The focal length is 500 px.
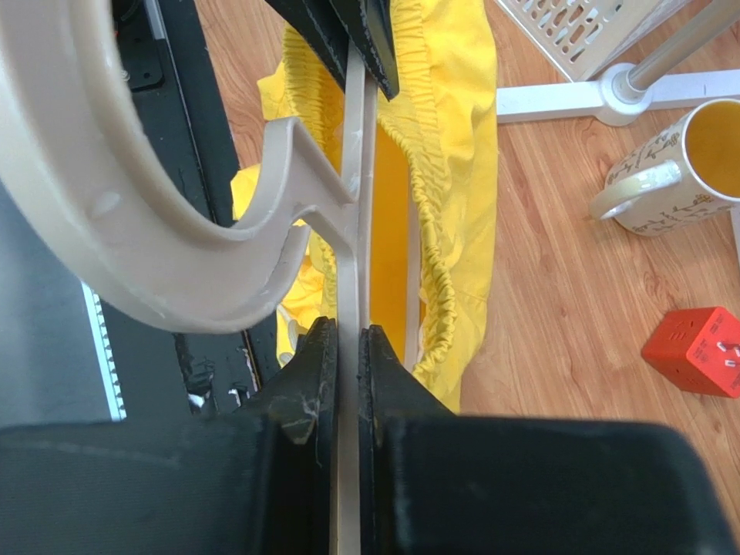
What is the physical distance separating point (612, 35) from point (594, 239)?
0.621 ft

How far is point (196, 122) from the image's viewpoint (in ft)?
1.606

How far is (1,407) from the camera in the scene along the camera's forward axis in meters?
0.421

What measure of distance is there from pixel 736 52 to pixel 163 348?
2.236 feet

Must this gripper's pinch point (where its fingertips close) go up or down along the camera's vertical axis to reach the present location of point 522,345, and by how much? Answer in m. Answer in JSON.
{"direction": "down", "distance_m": 0.049}

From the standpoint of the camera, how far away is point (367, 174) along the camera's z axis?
15.2cm

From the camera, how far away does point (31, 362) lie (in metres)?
0.429

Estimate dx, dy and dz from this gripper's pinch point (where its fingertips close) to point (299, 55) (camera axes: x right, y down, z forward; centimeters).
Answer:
(-2.2, -10.2, 4.0)

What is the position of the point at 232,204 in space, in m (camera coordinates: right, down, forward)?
(-0.134, -0.071, 0.480)

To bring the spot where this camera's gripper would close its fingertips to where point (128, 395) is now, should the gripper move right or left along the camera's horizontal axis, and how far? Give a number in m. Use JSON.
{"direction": "left", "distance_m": 0.209}

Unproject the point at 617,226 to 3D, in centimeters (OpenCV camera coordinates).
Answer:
(25.1, -5.2, 51.0)

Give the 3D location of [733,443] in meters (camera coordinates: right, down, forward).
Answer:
(0.349, 0.160, 0.484)

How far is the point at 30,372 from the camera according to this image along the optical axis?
42.8 cm

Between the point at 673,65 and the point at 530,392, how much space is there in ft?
1.053

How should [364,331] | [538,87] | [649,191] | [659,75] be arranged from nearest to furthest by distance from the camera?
[364,331] → [649,191] → [659,75] → [538,87]

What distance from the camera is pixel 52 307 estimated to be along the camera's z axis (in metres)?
0.439

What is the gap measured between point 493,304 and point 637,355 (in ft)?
0.493

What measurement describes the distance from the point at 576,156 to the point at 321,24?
1.438 feet

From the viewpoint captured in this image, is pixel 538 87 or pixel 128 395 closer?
pixel 128 395

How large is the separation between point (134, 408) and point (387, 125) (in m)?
0.374

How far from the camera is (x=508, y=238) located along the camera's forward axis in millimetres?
497

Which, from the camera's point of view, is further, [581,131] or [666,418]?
[581,131]

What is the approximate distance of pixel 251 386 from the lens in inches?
17.69

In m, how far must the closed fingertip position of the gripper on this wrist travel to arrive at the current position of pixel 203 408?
0.337

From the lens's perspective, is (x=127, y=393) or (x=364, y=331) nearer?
(x=364, y=331)

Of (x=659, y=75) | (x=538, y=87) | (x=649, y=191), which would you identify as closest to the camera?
(x=649, y=191)

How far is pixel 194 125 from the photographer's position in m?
0.489
